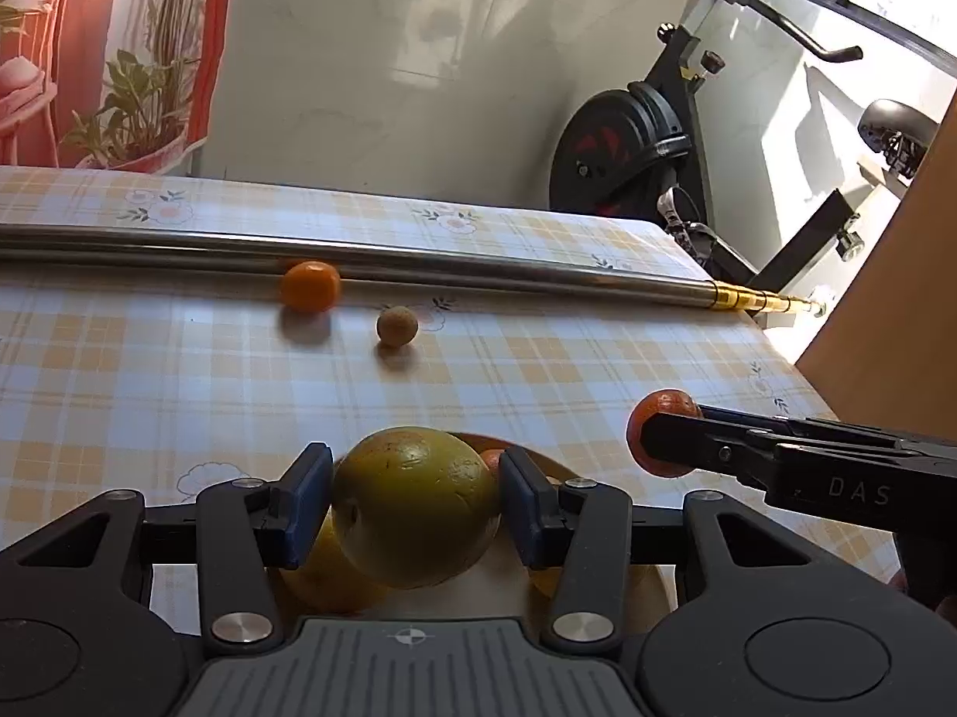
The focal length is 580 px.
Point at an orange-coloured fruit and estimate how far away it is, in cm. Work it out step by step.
Location: (313, 284)
Edges: (280, 287), (340, 287)
Size in pixels = 340 − 280 = 60 px
Real size ≈ 4.0 cm
Depth = focal length × real size ÷ size in pixels = 580 × 4.0 ÷ 60 = 38.7 cm
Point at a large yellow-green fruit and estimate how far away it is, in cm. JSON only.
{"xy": [416, 500], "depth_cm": 13.1}
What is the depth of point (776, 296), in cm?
59.8
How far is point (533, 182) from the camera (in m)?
1.72
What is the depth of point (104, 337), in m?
0.32
